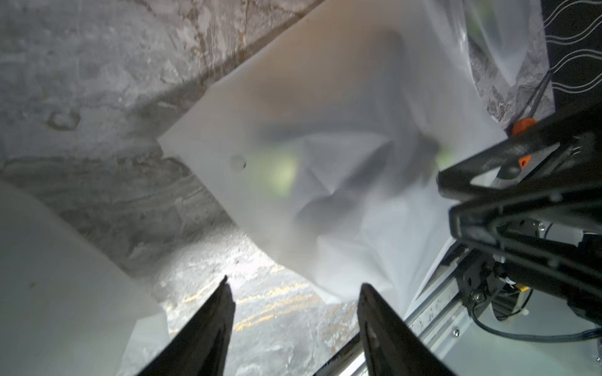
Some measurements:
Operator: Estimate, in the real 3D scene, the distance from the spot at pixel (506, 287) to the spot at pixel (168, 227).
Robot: approximately 0.426 metres
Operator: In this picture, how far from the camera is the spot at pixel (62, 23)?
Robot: approximately 0.119 metres
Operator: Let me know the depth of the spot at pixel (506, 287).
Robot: approximately 0.295 metres
